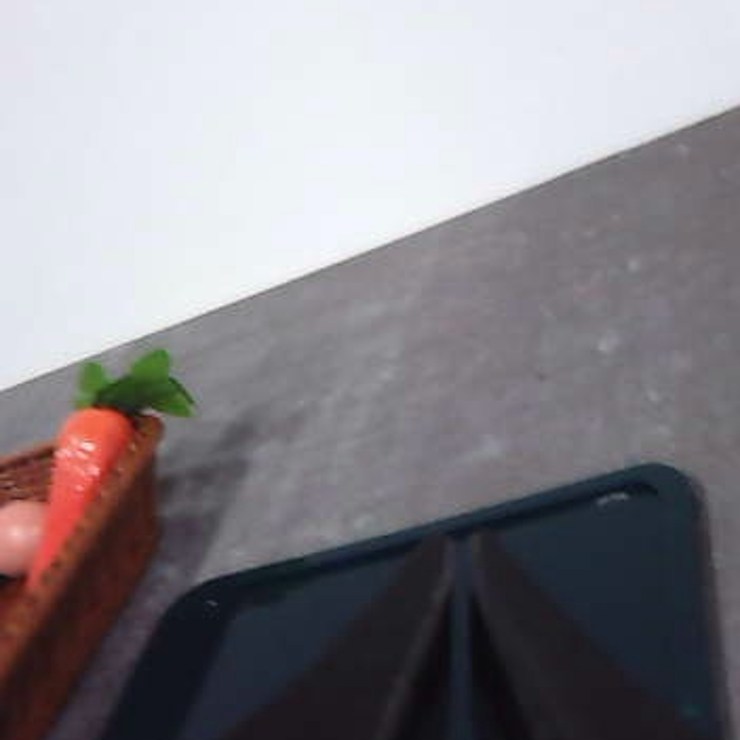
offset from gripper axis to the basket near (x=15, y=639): Left: 18.9 centimetres; down: 20.0 centimetres.
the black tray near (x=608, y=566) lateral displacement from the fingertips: Right: 5.9 centimetres.
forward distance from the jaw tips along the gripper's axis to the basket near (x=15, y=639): 23.1 centimetres.
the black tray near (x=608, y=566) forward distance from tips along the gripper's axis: 20.8 centimetres.
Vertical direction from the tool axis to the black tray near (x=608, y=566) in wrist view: Down.
